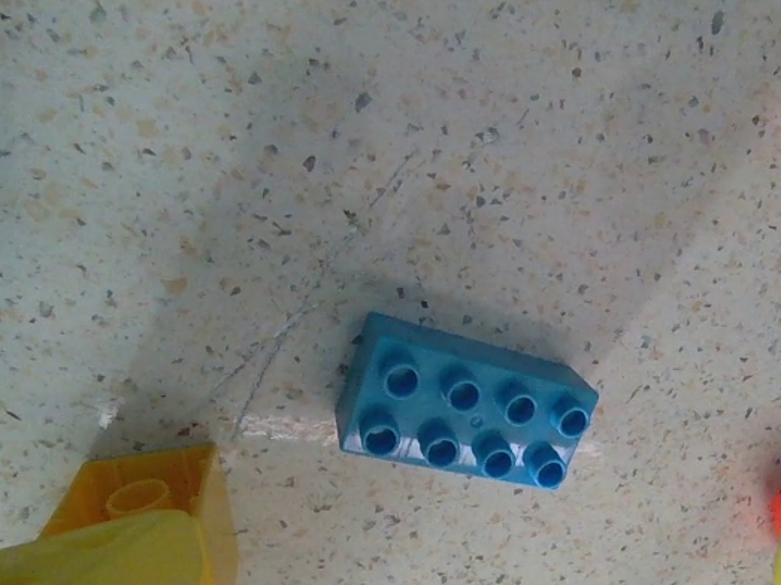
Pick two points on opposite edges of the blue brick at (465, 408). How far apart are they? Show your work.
Real size: about 3.5 cm
Endpoints: (448, 470), (483, 343)
Size in pixels = sqrt((483 - 448)^2 + (470 - 343)^2) = 132 px
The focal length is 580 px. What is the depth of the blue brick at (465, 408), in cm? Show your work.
Distance = focal length * real size / size in pixels = 580 * 3.5 / 132 = 15.4 cm
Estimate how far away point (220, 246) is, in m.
0.137
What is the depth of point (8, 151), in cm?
12.0
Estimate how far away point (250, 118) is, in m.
0.129
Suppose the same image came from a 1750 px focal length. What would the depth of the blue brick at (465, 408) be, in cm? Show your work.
Distance = focal length * real size / size in pixels = 1750 * 3.5 / 132 = 46.4 cm
